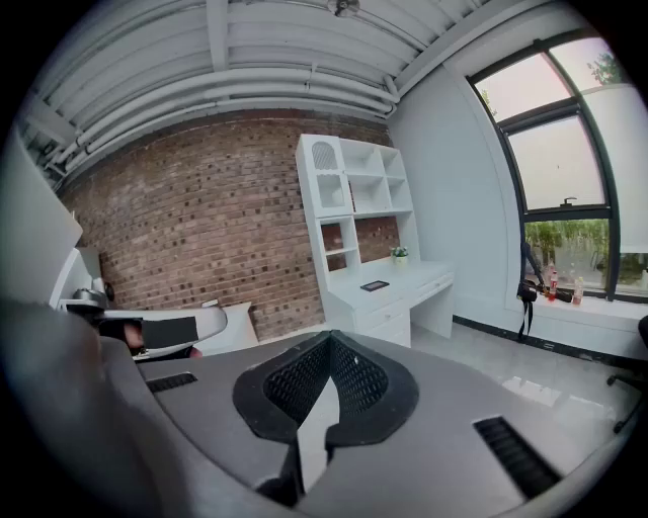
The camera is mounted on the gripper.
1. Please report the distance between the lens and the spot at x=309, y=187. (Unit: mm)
about 993 mm
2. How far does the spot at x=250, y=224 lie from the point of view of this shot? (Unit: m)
about 1.129 m
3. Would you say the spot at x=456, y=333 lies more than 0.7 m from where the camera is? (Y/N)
Y
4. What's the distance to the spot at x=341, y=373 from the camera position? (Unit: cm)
about 8.1 cm
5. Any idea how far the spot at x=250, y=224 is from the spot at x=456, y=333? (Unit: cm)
about 216.3 cm
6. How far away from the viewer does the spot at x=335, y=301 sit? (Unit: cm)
about 95.7 cm
